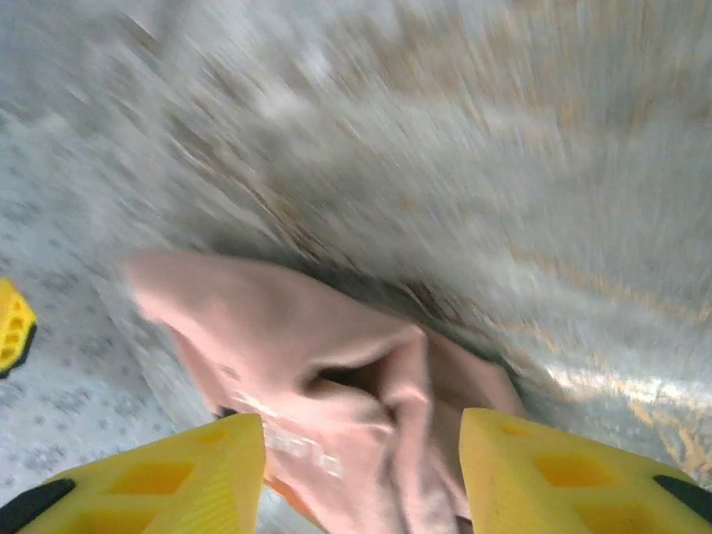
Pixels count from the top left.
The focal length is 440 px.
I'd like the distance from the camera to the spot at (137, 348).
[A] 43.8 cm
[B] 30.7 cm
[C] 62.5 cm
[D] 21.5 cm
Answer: C
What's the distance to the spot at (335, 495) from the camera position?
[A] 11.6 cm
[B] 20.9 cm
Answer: B
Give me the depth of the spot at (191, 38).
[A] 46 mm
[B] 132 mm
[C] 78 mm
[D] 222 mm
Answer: D
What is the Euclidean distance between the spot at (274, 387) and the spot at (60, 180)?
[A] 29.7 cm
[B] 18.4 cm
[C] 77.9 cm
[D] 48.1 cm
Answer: D
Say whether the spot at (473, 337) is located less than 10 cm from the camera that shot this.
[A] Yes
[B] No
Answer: B
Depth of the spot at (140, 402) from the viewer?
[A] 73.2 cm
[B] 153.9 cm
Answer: A
